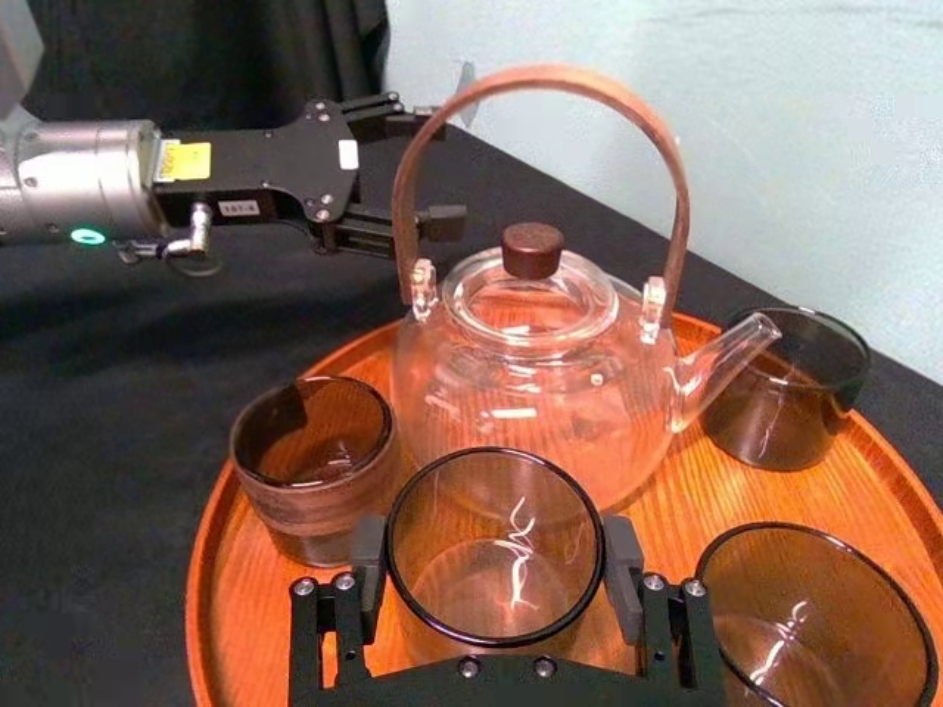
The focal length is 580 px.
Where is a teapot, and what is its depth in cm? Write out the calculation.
Position in the image: (535, 354)
Endpoints: (440, 110), (644, 482)
Apparent size = √((644 − 440)² + (482 − 110)²) = 424 px
Physical size ≈ 18.6 cm
Distance from the camera = focal length × physical size ÷ apparent size = 580 × 18.6 ÷ 424 = 25.4 cm
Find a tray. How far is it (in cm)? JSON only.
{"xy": [862, 494], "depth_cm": 27.9}
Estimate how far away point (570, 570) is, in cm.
18.8
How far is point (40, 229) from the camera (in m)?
0.273
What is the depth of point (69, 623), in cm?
25.1
